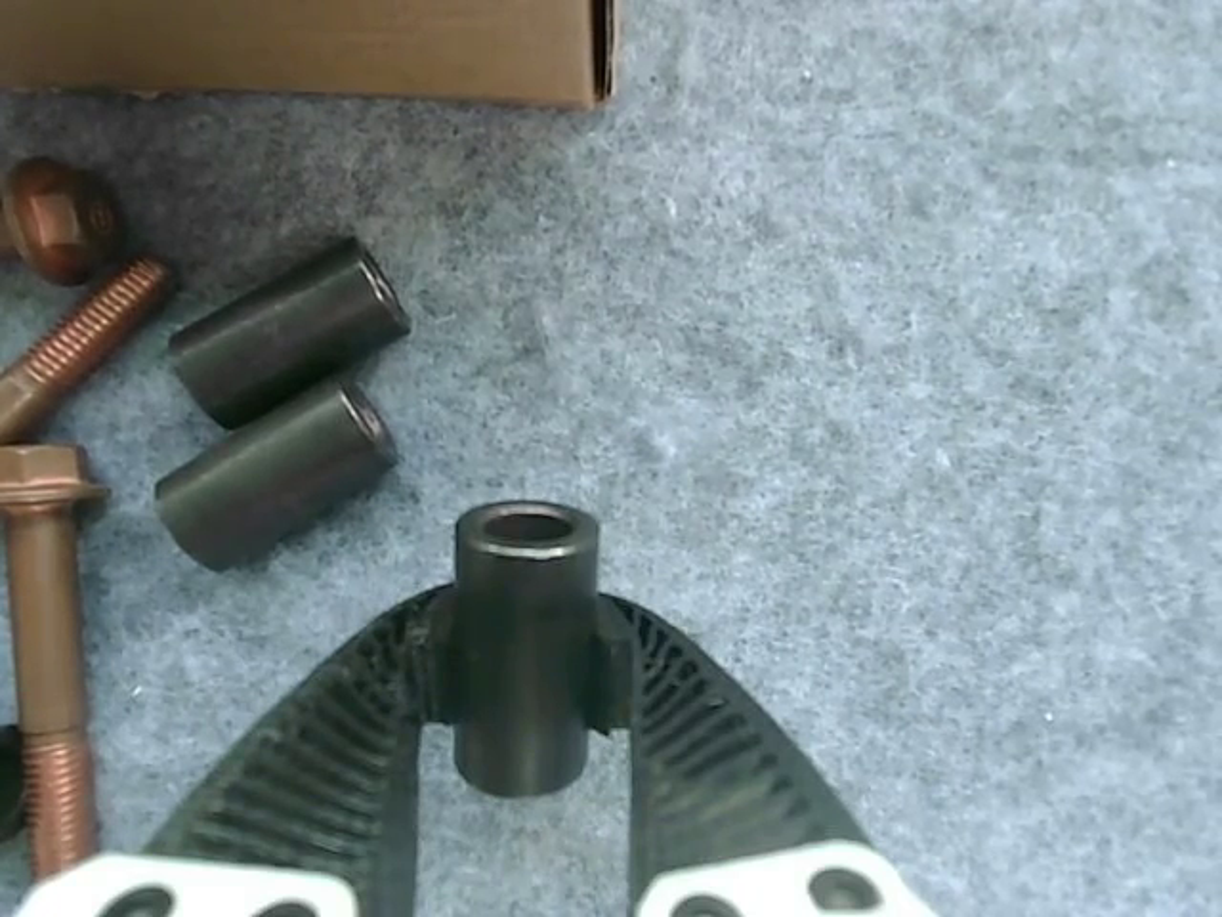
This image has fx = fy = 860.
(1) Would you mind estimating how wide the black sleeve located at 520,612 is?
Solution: That'd be about 1.9 centimetres.
